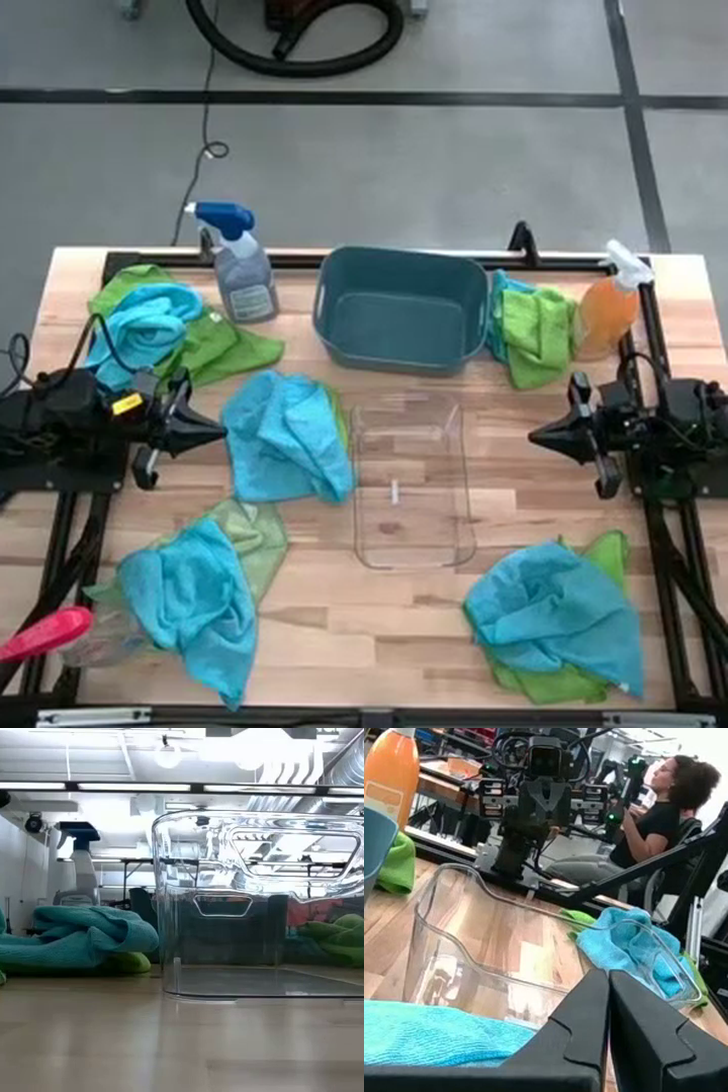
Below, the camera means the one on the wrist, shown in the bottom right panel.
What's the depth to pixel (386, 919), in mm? The depth is 497 millimetres.
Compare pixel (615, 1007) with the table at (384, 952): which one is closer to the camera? Pixel (615, 1007) is closer.
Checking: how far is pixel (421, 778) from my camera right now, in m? Around 1.66 metres.
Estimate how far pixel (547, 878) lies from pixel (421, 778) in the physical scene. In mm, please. Around 1105 millimetres.
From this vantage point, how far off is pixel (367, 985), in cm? 38 centimetres.
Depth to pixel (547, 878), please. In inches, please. Roughly 31 inches.
